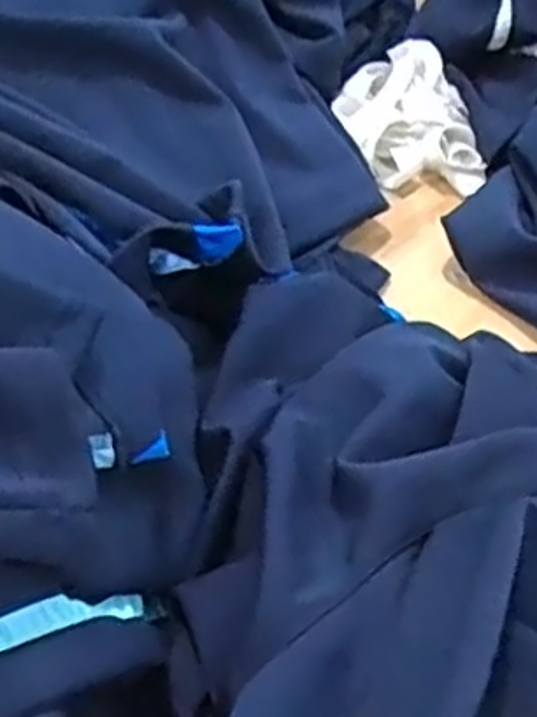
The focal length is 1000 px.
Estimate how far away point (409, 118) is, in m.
0.65
